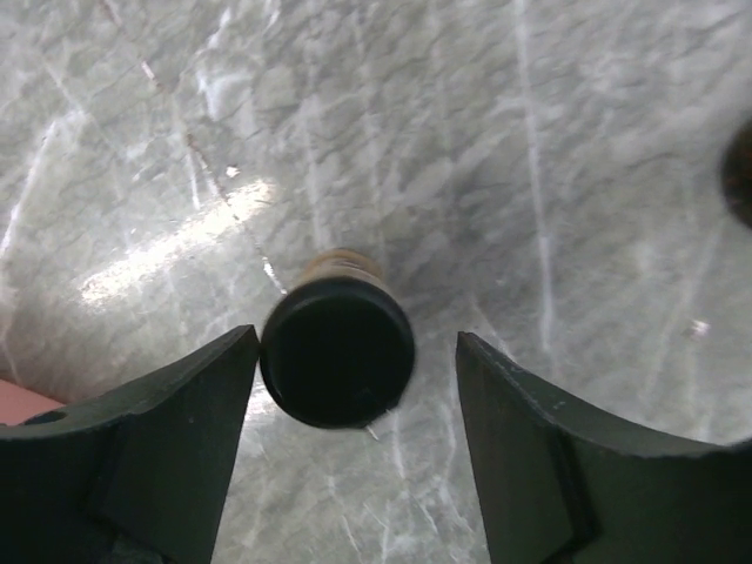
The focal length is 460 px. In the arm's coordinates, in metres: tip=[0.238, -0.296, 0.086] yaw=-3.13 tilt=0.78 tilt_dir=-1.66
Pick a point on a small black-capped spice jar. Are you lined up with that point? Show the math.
Small black-capped spice jar: at (337, 343)
Going straight down, the gripper lands at: (356, 339)
Offset right in the picture ~ -0.007 m
Offset up in the picture ~ 0.007 m
Picture right, in the arm's axes = (cos(yaw), sin(yaw)) = (cos(-3.13), sin(-3.13)) = (-1.000, -0.012)
Picture up, in the arm's axes = (-sin(yaw), cos(yaw)) = (0.012, -1.000)
Move = offset right * picture right + offset up * picture up = -0.007 * (-1.000, -0.012) + 0.007 * (0.012, -1.000) = (0.007, -0.007) m
Target = tip + move = (0.238, -0.296) + (0.007, -0.007) = (0.245, -0.303) m
Distance to move = sqrt(0.007**2 + (-0.007)**2) = 0.010 m
Lined up (within 0.02 m)? 0.010 < 0.02, so yes
